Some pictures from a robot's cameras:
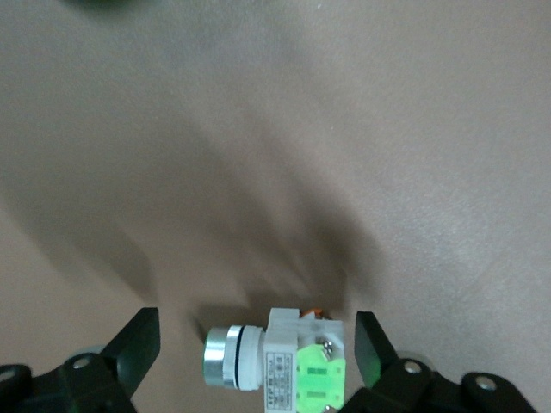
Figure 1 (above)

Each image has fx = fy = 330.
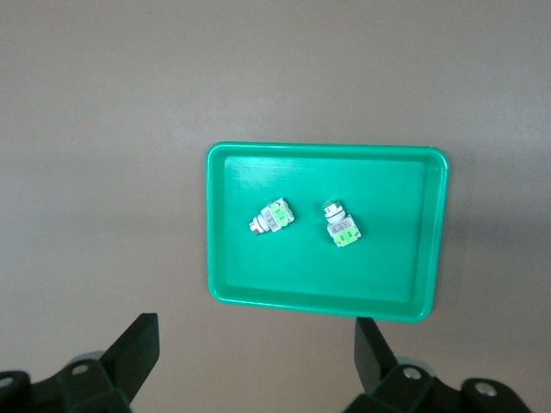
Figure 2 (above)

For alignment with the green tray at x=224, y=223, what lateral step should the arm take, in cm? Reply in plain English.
7.4 cm to the left, more or less.
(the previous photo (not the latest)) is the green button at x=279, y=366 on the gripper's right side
yep
